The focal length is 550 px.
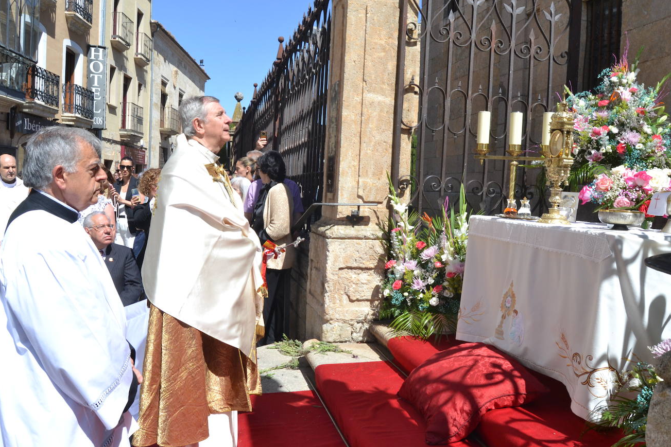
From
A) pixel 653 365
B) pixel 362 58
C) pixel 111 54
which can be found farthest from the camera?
pixel 111 54

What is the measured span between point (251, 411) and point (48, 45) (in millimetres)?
17568

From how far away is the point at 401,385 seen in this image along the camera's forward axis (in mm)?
3484

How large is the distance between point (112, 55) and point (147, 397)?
22026 mm

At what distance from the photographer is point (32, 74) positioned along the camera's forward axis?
1564 cm

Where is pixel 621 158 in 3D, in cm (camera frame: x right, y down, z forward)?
(191, -43, 368)

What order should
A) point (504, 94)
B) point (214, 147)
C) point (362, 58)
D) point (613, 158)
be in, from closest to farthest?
point (214, 147), point (613, 158), point (362, 58), point (504, 94)

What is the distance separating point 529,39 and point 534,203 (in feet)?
4.96

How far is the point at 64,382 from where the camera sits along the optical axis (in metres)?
1.80

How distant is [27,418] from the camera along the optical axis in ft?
5.93

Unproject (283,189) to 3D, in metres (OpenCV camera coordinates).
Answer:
(-0.47, -0.31, 5.03)

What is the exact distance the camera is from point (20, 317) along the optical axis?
1.76 meters

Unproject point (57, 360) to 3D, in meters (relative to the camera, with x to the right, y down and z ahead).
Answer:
(-0.89, 0.44, 1.77)

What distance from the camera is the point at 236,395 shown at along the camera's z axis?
120 inches

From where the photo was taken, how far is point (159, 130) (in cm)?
2956

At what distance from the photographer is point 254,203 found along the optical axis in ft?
18.9

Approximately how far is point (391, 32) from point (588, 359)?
3.13 meters

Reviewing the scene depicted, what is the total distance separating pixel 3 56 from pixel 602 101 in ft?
48.1

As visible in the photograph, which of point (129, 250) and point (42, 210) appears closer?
point (42, 210)

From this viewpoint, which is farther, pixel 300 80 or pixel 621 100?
pixel 300 80

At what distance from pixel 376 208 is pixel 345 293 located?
76cm

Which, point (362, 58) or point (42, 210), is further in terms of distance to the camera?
point (362, 58)

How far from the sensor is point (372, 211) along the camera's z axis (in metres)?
4.63
